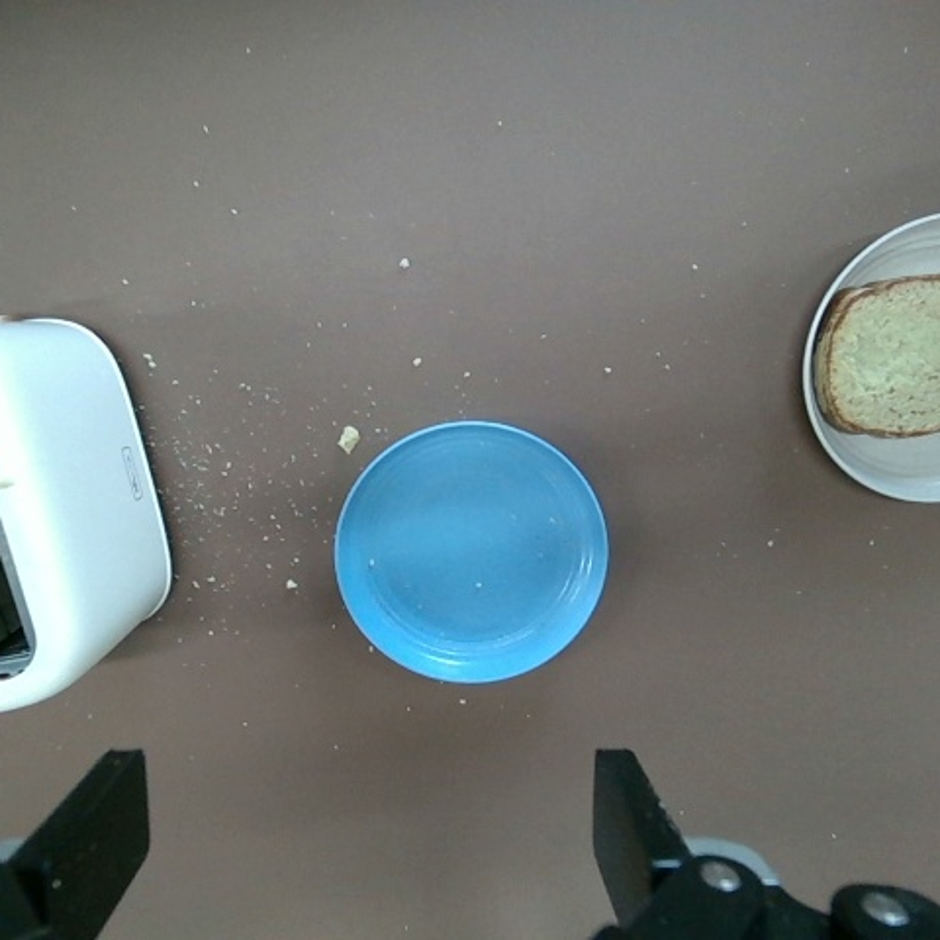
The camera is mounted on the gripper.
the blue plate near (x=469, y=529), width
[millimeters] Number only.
196

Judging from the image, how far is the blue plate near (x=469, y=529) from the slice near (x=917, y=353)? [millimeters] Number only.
331

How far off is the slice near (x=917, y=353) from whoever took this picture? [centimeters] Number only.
51.3

